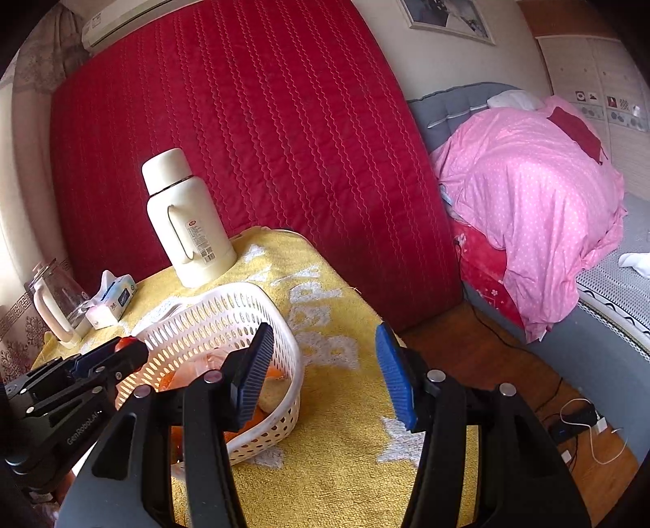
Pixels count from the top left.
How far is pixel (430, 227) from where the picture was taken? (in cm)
About 101.7 centimeters
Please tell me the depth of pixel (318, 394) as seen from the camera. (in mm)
About 185 millimeters
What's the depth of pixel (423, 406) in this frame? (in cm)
About 6.8 centimeters
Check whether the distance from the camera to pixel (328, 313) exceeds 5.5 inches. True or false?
True
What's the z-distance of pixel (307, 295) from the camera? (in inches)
About 12.2 inches
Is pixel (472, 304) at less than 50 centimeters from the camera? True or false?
False
